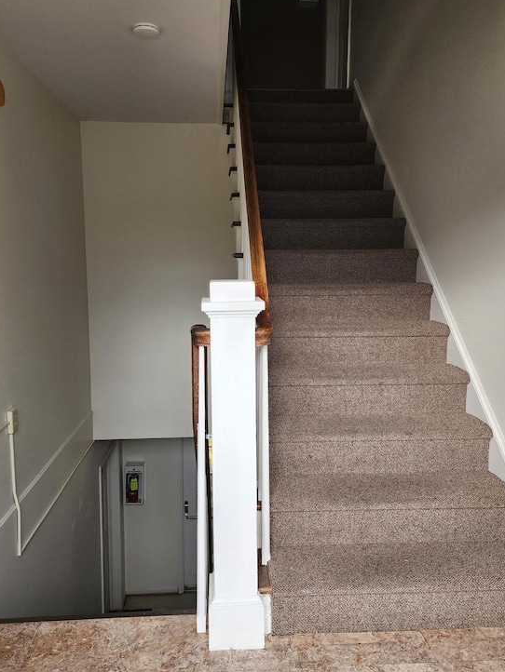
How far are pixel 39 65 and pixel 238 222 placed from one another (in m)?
1.32

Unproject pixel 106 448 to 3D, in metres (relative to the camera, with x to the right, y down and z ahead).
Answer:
(-1.26, 0.97, 4.69)

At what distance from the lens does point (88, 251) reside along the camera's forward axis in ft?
13.4

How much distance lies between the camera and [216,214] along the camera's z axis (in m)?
4.17

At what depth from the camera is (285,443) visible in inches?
87.0

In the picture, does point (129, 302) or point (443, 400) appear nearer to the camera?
point (443, 400)

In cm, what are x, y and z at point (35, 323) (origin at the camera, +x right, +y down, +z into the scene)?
(-118, -7, 294)

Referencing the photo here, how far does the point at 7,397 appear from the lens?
8.36 feet

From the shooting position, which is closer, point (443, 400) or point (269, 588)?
point (269, 588)

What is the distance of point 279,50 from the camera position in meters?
5.75

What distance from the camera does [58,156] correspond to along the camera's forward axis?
11.1 ft

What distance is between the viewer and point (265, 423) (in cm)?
179

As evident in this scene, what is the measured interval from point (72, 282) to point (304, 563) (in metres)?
2.56

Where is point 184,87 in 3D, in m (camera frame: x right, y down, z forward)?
(-0.41, -1.47, 3.18)

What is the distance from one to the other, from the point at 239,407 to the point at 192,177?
287 centimetres

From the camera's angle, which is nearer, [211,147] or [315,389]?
[315,389]

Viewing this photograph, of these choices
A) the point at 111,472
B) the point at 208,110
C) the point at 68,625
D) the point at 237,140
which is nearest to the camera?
the point at 68,625

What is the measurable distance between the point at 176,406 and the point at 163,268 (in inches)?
43.2

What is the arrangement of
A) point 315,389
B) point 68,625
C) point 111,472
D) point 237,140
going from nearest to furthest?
point 68,625, point 315,389, point 237,140, point 111,472

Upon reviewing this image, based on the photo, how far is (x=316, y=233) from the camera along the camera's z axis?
3263mm

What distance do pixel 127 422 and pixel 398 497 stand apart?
273cm

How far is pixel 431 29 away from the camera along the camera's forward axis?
2845 millimetres

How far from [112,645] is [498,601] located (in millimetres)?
1226
